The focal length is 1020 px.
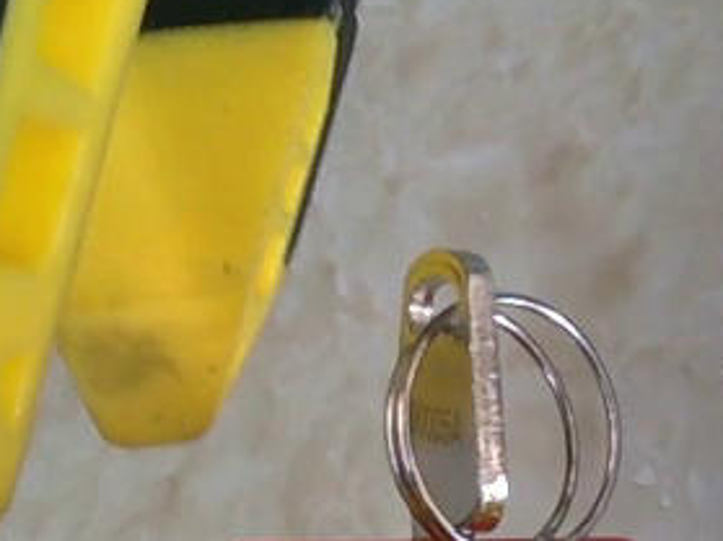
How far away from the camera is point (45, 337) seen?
2.96 inches

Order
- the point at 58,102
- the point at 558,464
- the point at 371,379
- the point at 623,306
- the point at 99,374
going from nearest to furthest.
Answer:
the point at 58,102
the point at 99,374
the point at 558,464
the point at 623,306
the point at 371,379

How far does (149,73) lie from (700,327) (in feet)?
0.820

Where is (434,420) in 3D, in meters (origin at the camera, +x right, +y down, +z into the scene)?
(0.006, 0.013, 0.087)

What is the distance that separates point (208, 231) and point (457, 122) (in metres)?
0.349

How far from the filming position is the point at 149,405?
14.4 cm

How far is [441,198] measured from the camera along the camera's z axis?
0.458m

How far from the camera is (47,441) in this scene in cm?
51.8

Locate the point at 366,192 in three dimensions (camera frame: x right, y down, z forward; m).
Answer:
(0.003, -0.035, 0.489)

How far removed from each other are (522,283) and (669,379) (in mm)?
82

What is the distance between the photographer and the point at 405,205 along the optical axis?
46.8cm

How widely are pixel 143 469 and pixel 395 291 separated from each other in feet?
0.465

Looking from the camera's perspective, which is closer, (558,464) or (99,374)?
(99,374)

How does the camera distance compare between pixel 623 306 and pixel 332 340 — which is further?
pixel 332 340

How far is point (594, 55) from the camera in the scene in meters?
0.455

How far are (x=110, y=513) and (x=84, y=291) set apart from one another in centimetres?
34.2

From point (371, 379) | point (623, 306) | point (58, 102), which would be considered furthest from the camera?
point (371, 379)

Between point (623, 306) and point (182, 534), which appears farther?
point (182, 534)

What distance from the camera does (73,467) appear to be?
1.622 ft

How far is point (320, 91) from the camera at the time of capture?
14.6cm

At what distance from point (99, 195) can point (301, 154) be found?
0.029m

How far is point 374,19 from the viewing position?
0.570 m

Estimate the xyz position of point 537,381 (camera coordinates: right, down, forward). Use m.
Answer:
(0.065, 0.041, 0.370)
